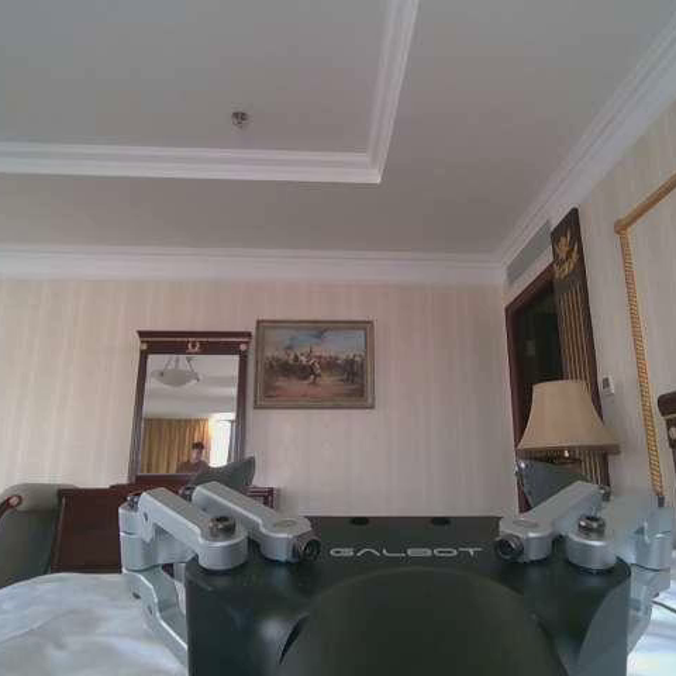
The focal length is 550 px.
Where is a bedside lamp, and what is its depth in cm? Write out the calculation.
Location: (565, 421)
Endpoints: (566, 380), (566, 455)
Span in pixels = 455 − 380 = 75 px
Real span ≈ 32.5 cm
Depth = focal length × real span / span in pixels = 550 × 32.5 / 75 = 238.3 cm
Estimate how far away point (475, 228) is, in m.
3.559
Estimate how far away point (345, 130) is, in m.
2.765
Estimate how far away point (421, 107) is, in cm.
243.3
